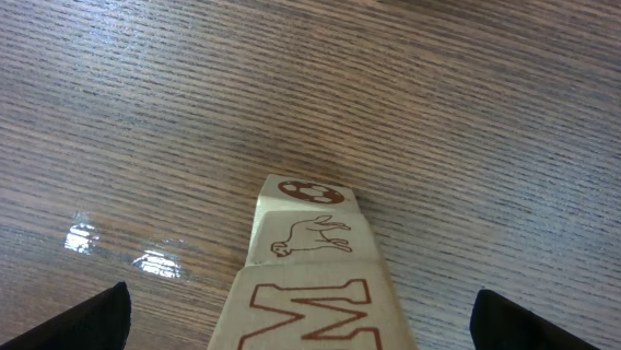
Is point (1, 261) nearer than 70mm to the camera or not?
no
Compare the depth of point (444, 22) and point (262, 286). Which is farther?
point (444, 22)
Check whether point (473, 322) lies at a greater depth than point (528, 109).
no
Q: distance between point (473, 322) and point (262, 286) (millimeters)? Leave out the unit.
61
